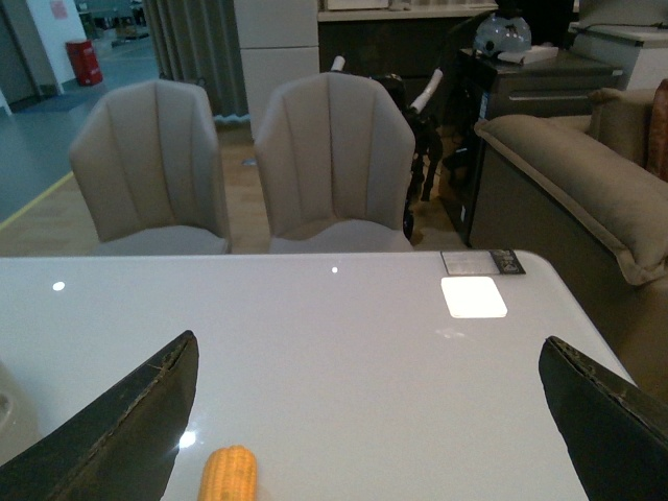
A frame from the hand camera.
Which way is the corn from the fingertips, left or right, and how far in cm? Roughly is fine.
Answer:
Left: 10 centimeters
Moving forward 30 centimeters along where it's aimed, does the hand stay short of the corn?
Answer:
No
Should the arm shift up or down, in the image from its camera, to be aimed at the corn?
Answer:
Down
